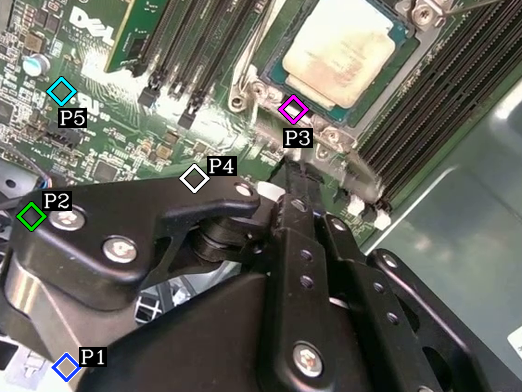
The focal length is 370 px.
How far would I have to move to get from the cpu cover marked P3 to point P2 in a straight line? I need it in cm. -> 14.4 cm.
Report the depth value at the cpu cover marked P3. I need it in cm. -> 19.0 cm.
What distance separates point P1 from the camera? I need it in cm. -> 6.4 cm.
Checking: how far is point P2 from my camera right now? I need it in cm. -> 6.6 cm.
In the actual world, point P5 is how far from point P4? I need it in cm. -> 12.2 cm.
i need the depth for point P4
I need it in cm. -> 10.8 cm.
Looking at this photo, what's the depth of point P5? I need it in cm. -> 18.7 cm.
